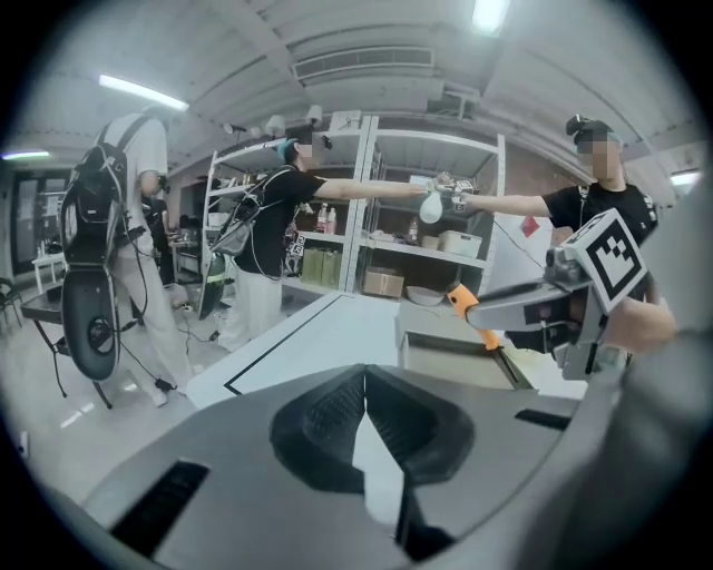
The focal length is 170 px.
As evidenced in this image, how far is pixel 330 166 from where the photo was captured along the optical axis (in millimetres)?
1687

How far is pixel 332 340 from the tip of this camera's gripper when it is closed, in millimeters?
252

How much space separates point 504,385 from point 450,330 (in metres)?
0.17

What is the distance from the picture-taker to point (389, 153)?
1282 mm

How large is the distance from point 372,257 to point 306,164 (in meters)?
1.18

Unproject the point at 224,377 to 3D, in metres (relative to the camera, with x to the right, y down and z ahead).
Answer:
(-0.193, 0.134, 0.186)

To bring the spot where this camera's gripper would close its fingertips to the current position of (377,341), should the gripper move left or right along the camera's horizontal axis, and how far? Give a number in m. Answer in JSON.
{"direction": "right", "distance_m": 0.033}

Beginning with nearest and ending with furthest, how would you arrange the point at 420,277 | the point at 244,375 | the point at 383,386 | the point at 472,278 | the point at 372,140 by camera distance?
the point at 383,386
the point at 244,375
the point at 372,140
the point at 472,278
the point at 420,277

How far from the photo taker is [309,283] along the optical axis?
1379mm

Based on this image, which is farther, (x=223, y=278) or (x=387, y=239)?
(x=387, y=239)

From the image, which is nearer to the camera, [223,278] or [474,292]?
[223,278]

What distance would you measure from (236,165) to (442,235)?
8.241 feet

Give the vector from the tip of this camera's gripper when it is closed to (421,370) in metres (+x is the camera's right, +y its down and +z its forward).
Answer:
(0.107, 0.103, 0.169)

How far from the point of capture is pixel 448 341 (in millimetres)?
320

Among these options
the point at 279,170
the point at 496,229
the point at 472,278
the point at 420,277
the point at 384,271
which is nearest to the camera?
the point at 279,170

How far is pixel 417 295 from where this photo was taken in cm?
124.0

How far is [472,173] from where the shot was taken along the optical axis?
1268 mm

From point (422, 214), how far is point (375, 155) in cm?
123.5

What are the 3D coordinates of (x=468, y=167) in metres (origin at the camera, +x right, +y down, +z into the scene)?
(1.005, -1.081, 1.198)

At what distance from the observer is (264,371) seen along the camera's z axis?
0.732 feet

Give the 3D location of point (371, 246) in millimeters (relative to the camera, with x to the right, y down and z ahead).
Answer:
(89, -272, 1169)

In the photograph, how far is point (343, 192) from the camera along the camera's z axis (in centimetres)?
73.5

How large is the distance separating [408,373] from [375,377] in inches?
0.78

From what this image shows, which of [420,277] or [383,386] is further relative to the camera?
[420,277]

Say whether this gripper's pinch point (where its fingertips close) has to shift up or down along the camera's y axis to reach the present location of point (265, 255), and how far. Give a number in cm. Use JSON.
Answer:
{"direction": "up", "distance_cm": 20.8}

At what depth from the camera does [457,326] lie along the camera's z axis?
0.38m

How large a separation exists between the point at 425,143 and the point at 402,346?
1.45 m
